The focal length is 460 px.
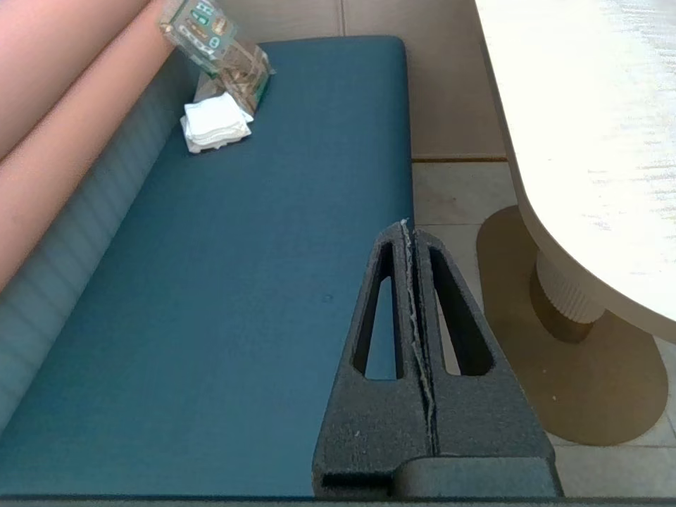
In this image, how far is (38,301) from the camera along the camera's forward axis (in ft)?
2.410

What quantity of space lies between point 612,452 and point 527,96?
0.843m

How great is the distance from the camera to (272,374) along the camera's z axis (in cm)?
63.8

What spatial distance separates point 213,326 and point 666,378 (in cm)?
101.4

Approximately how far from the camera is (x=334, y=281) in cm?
74.0

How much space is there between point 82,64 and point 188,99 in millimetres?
435

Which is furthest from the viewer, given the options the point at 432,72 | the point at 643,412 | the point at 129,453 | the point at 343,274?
the point at 432,72

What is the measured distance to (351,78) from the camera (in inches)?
46.71

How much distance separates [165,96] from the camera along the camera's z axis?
107.7 cm

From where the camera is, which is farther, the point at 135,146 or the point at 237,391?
the point at 135,146

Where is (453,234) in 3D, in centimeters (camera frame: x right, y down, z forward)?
(36.2, -6.0, 141.9)

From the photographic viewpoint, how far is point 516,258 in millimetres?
1280

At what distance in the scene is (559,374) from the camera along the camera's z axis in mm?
1040

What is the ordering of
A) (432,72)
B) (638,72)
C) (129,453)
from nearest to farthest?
(638,72) → (129,453) → (432,72)

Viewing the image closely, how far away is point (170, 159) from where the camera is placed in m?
1.019

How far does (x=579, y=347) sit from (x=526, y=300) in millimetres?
175

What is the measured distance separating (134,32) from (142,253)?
1.366 feet

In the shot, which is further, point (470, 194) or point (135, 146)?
point (470, 194)

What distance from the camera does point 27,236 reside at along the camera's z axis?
2.009ft

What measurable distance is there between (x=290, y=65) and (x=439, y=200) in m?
0.639

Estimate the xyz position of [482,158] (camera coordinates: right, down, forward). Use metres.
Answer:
(0.540, -0.357, 1.678)

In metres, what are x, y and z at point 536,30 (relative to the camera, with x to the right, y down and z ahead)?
(0.254, -0.284, 0.569)

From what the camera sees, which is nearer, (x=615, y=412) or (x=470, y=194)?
(x=615, y=412)
